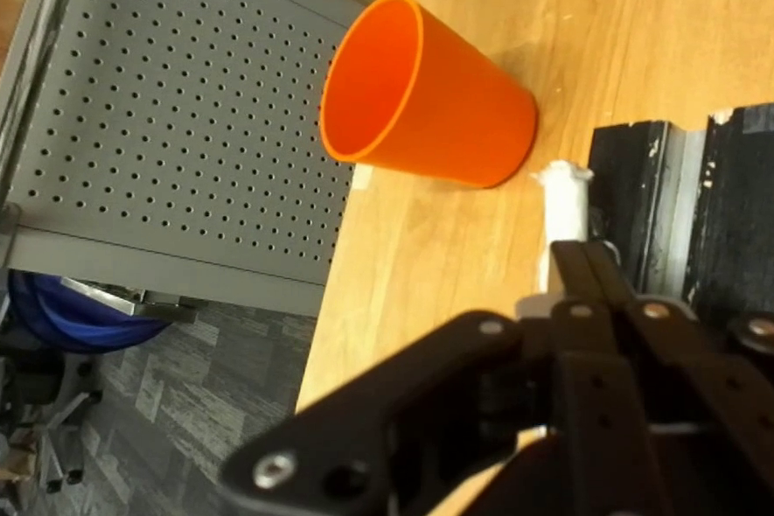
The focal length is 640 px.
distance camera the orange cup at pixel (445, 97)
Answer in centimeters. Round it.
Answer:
27
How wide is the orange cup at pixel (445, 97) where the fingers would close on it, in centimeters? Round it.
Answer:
7
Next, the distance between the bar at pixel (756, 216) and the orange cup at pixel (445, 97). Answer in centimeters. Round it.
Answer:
14
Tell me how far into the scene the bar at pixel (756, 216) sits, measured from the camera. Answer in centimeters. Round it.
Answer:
16
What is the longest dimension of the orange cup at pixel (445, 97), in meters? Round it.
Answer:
0.10
